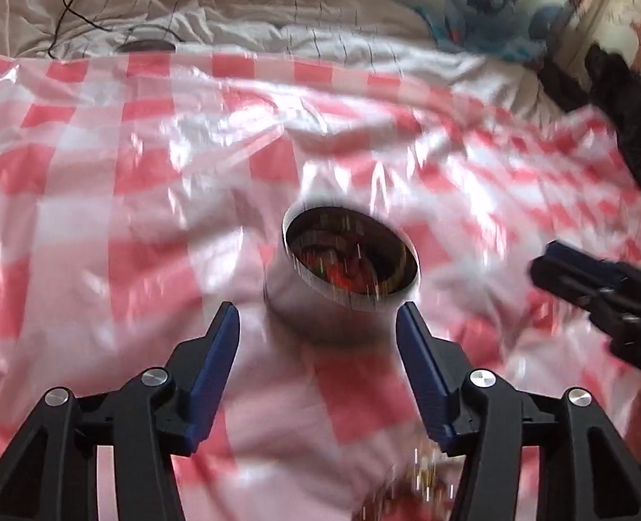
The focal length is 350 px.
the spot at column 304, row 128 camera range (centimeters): 34.1
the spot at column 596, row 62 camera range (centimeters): 68.5
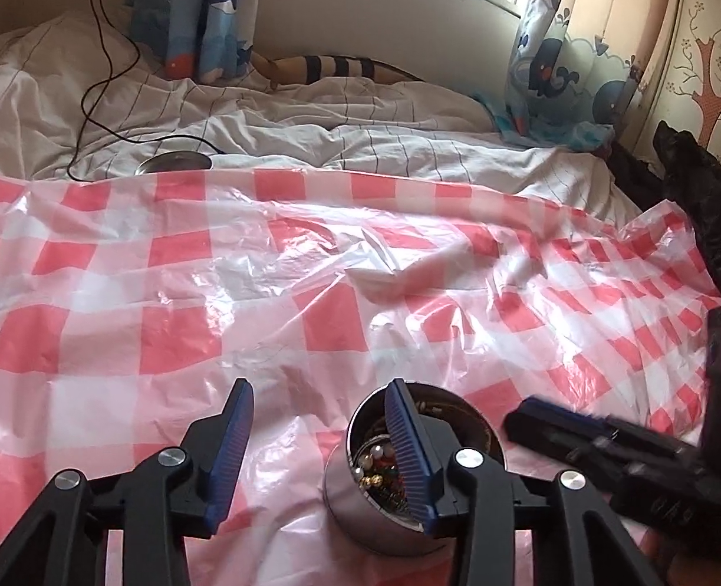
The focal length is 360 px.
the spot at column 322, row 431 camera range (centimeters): 21.7
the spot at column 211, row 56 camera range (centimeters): 53.4
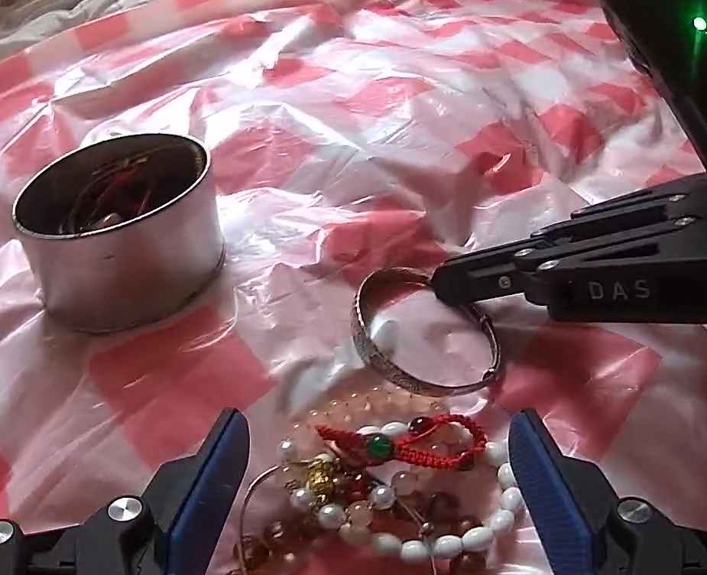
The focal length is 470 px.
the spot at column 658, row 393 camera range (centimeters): 15.3
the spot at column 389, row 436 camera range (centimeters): 15.5
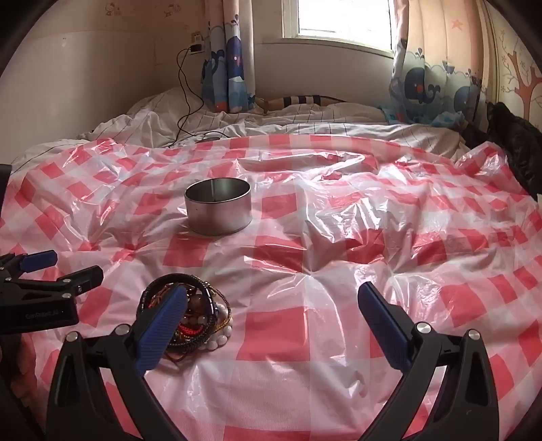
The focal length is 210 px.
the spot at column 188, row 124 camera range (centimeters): 73.0
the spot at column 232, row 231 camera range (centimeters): 28.3
